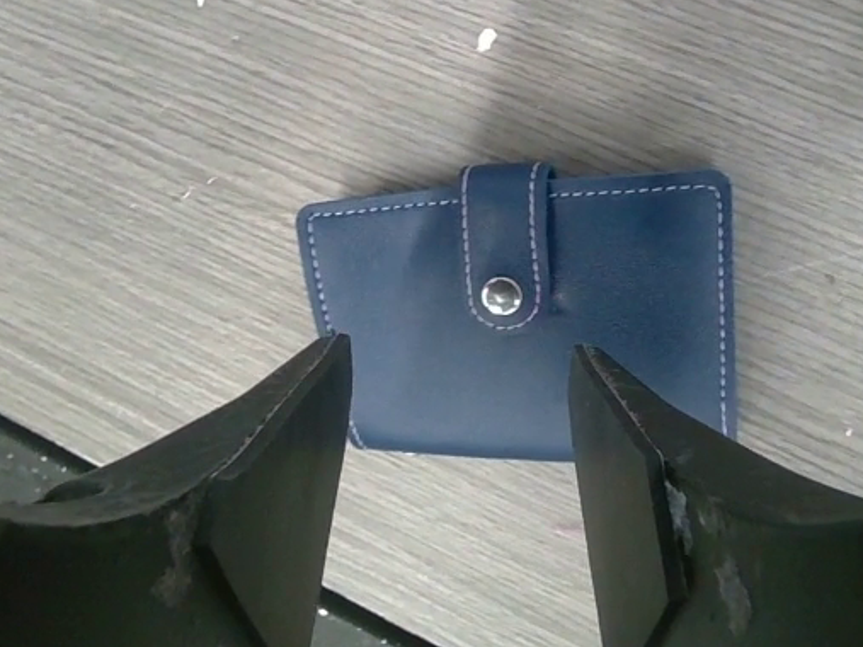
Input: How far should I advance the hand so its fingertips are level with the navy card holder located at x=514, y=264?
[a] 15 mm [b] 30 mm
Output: b
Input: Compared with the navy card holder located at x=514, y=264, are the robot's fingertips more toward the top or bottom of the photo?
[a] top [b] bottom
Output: b
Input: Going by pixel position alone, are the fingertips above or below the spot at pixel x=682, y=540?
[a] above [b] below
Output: a
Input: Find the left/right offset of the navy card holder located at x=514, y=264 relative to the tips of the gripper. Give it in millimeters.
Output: 14 mm right
